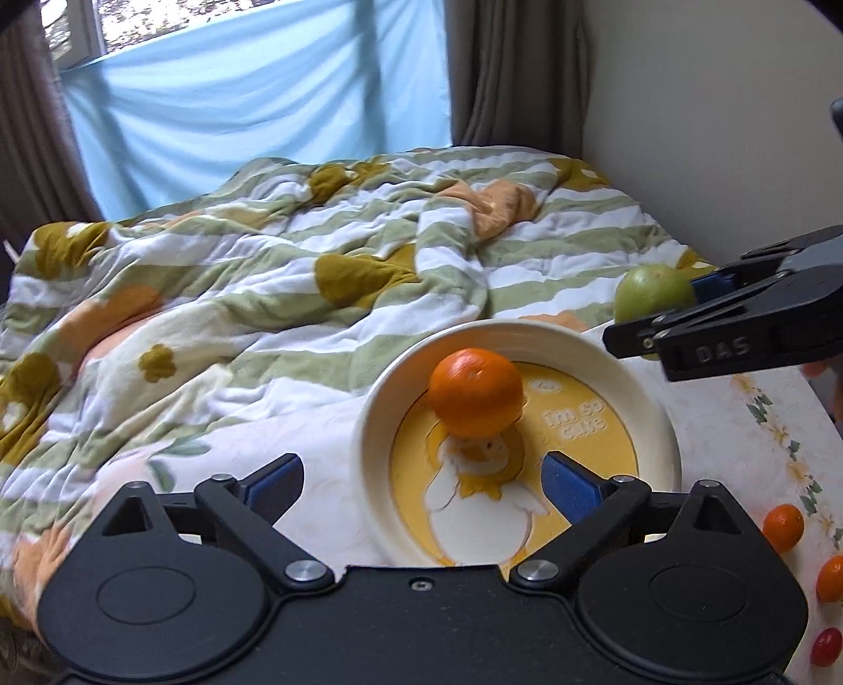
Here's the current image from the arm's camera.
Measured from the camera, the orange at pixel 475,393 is 22.2 cm away.
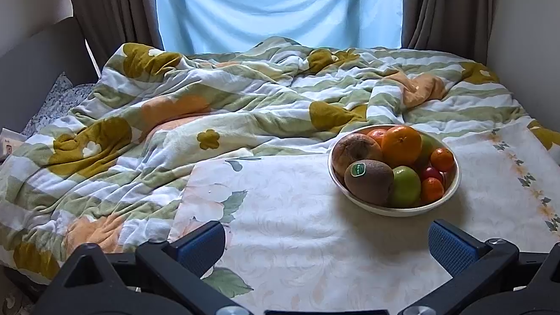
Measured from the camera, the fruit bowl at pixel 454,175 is 43.5 cm away.
